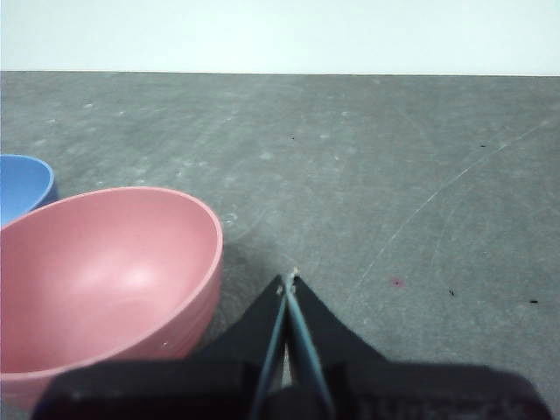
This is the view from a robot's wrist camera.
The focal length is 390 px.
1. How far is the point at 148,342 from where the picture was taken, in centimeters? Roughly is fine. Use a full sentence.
Looking through the camera, the point at 148,342 is about 17 cm away.
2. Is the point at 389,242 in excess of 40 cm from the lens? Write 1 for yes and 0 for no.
0
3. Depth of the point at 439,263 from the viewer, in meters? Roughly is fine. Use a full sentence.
The point at 439,263 appears at a camera distance of 0.31 m.
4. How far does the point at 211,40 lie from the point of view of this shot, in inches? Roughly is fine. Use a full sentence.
Looking through the camera, the point at 211,40 is about 30 in away.
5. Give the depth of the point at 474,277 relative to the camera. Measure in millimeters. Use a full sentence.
Looking through the camera, the point at 474,277 is about 293 mm away.
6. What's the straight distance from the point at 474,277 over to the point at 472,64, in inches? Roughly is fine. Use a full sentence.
The distance separating the point at 474,277 and the point at 472,64 is roughly 21 in.
